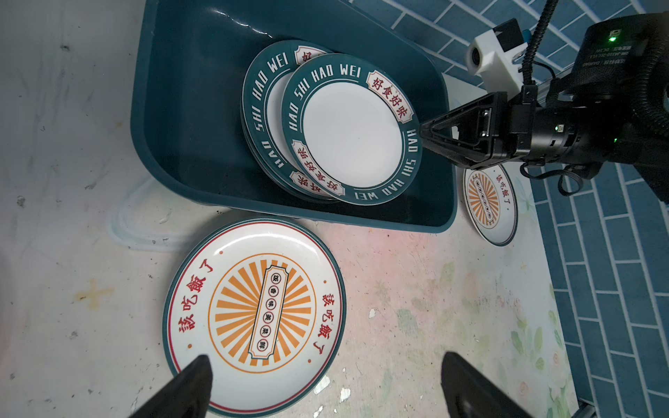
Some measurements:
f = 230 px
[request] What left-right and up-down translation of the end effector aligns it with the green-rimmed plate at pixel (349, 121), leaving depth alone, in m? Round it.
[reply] right 0.03m / up 0.07m
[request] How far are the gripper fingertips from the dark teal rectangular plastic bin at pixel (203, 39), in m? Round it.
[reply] 0.33m
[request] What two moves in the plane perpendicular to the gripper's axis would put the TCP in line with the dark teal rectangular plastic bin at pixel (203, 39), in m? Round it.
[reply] left 0.13m / up 0.15m
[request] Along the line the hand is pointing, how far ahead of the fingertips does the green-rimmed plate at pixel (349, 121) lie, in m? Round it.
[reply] 0.25m
